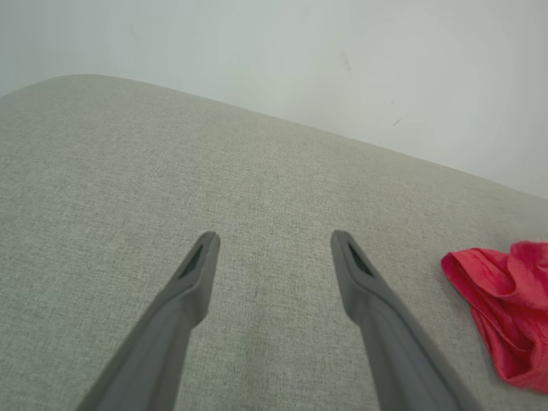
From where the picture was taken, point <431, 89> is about 591 mm away.
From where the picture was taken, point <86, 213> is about 182 mm away.
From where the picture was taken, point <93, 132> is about 253 mm away.
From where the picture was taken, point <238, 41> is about 537 mm away.
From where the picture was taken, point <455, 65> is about 560 mm away.
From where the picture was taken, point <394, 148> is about 678 mm away.
